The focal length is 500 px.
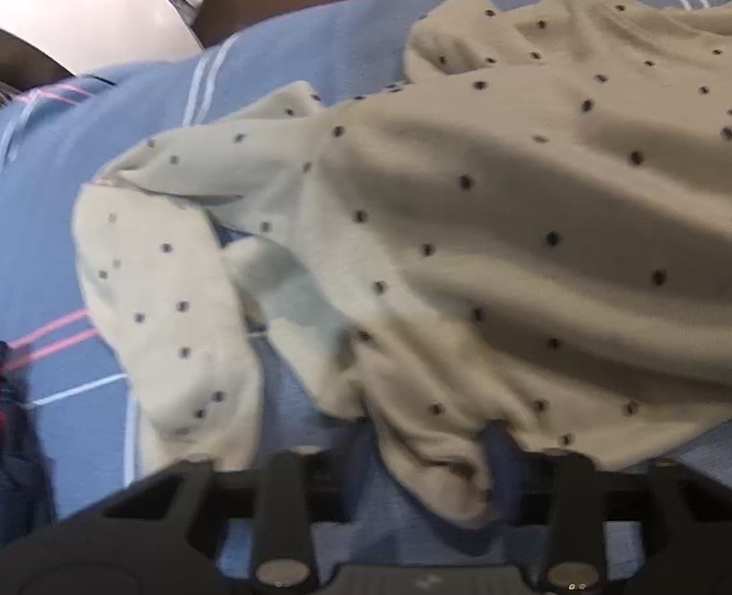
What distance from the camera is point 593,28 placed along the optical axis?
0.669 ft

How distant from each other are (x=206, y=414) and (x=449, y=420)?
0.091 m

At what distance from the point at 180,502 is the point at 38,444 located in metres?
0.223

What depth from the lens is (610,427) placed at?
127 mm

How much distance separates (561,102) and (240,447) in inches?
6.20

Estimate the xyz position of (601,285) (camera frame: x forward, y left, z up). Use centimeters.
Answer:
(12.3, -6.3, 0.4)

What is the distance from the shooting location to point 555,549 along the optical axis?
0.062m

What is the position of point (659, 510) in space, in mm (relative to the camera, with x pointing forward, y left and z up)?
(67, -49, -36)

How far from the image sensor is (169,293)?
0.635 ft

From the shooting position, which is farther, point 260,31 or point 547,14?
point 260,31

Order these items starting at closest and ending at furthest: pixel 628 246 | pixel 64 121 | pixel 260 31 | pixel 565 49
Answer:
pixel 628 246
pixel 565 49
pixel 260 31
pixel 64 121

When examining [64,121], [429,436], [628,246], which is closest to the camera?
[628,246]

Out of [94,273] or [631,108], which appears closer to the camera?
[631,108]

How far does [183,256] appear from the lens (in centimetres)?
19.6

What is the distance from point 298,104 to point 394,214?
0.088 meters

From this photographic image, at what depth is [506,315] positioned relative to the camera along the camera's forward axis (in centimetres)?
13.2

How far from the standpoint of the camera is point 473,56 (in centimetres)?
20.0

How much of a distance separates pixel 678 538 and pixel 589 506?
18 mm

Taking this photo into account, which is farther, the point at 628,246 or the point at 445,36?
the point at 445,36

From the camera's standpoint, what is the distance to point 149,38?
2.289 feet

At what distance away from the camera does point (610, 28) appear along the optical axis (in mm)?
201

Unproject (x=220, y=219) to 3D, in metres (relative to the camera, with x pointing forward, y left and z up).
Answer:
(0.196, 0.060, 0.032)

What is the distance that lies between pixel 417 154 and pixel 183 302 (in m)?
0.111
